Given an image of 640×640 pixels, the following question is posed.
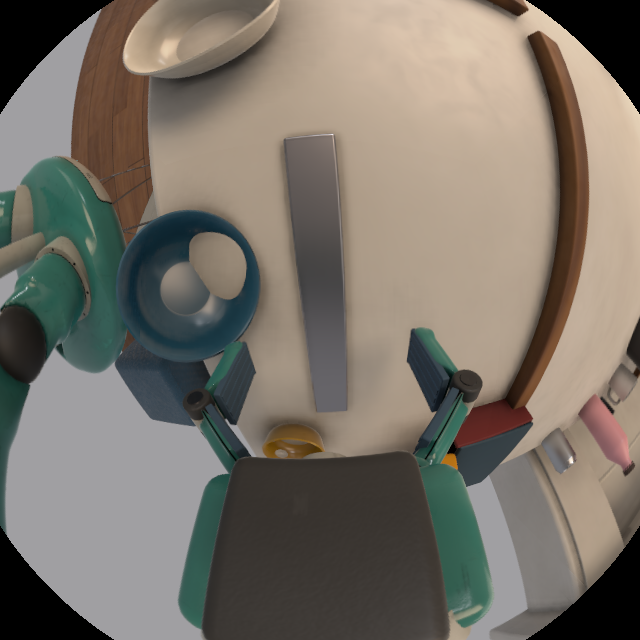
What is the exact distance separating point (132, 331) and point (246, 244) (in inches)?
3.39

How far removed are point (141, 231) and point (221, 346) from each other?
3.30 inches

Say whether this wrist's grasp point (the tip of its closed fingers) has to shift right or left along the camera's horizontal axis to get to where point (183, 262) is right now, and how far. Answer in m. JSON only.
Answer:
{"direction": "left", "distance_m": 0.101}

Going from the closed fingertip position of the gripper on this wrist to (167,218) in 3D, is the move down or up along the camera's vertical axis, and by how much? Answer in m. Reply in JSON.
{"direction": "up", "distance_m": 0.077}

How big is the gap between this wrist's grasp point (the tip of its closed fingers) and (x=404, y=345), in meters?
0.07

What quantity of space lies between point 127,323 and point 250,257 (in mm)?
85

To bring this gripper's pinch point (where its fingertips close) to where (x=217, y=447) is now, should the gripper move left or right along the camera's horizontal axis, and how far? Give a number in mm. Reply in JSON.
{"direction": "left", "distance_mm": 46}

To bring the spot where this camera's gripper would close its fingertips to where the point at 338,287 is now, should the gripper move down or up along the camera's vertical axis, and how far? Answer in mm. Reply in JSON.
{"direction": "up", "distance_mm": 40}

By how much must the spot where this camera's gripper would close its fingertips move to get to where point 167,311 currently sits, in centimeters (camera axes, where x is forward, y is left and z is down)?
(-0.2, 11.0, -2.5)

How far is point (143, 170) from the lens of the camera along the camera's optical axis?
80.5 centimetres

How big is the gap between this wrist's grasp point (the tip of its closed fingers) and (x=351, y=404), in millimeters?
97

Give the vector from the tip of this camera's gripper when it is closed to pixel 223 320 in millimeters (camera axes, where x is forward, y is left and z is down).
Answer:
(16, 73, -19)

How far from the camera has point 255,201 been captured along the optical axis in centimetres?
12.3

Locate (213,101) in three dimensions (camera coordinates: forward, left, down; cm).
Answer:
(8.7, 6.8, -13.9)

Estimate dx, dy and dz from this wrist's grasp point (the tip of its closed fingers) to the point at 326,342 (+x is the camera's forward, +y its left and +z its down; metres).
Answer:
(0.031, 0.001, -0.003)

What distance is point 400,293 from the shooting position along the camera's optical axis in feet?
0.50

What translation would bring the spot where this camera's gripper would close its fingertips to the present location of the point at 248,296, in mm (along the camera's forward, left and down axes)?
(11, 53, -34)

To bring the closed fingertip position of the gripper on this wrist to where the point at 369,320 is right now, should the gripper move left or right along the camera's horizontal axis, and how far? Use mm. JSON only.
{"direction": "right", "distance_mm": 30}

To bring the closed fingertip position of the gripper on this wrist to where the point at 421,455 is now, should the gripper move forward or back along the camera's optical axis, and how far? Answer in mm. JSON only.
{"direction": "back", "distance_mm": 69}

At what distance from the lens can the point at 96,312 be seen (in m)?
0.27
